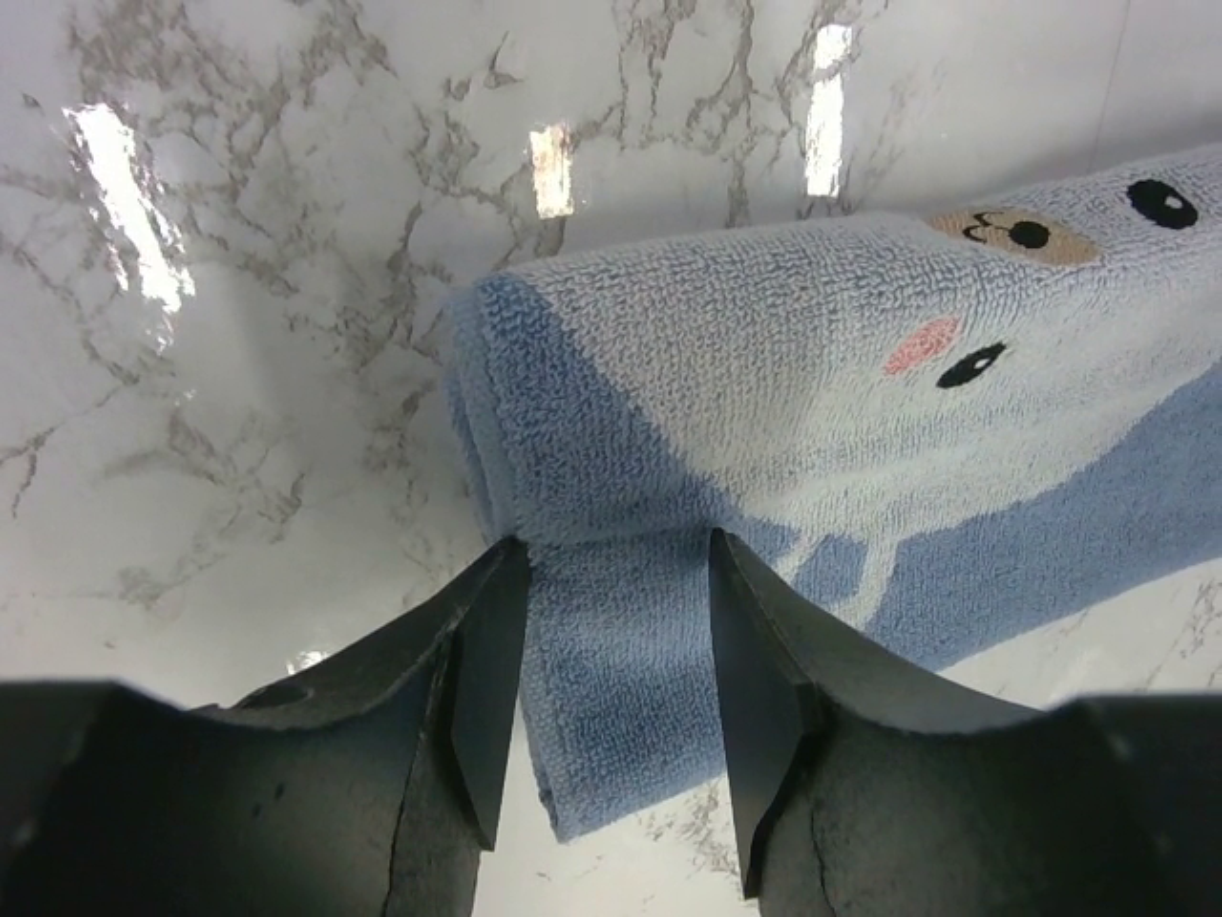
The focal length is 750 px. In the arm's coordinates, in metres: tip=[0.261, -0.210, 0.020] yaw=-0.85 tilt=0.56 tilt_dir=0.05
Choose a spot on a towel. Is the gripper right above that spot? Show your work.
Towel: at (951, 415)
Going straight down, the gripper lands at: (613, 554)
Offset right in the picture ≈ 0.071 m
Offset up in the picture ≈ 0.023 m
Picture right, in the arm's axes = (cos(yaw), sin(yaw)) = (cos(-0.85), sin(-0.85)) = (0.660, -0.751)
Picture up, in the arm's axes = (-sin(yaw), cos(yaw)) = (0.751, 0.660)
Move = offset right * picture right + offset up * picture up = 0.071 * (0.660, -0.751) + 0.023 * (0.751, 0.660) = (0.064, -0.038) m
New position = tip + move = (0.261, -0.210) + (0.064, -0.038) = (0.325, -0.248) m
Length of the move = sqrt(0.064^2 + (-0.038)^2) = 0.074 m
Lined up (within 0.02 m)? 0.074 >= 0.02, so no
